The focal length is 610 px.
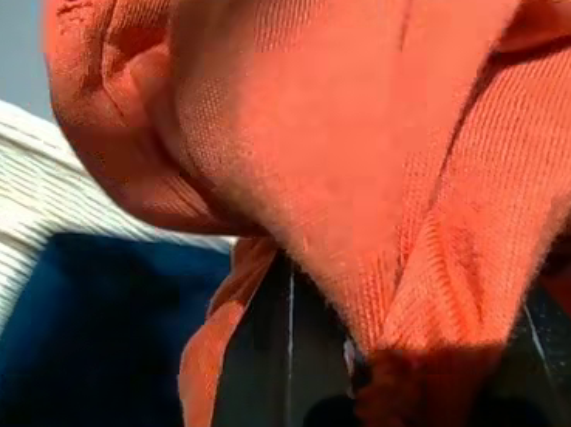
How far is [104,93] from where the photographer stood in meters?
0.100

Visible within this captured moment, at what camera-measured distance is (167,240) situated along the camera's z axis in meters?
0.323

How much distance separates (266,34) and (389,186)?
0.027 m

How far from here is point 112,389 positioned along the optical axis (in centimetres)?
32.2

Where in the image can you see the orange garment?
(452, 90)

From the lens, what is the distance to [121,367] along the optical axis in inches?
12.87

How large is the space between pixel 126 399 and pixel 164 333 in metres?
0.036

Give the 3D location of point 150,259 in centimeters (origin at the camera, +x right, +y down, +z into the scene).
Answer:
(-7.1, 2.3, 33.0)

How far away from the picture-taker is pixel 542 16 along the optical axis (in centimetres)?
8.4

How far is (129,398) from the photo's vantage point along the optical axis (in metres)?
0.320

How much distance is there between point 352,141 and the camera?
7.9 centimetres

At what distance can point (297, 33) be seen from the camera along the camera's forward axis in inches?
3.23

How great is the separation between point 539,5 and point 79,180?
0.277 meters

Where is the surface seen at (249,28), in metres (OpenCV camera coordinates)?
(-0.005, -0.026, 0.084)
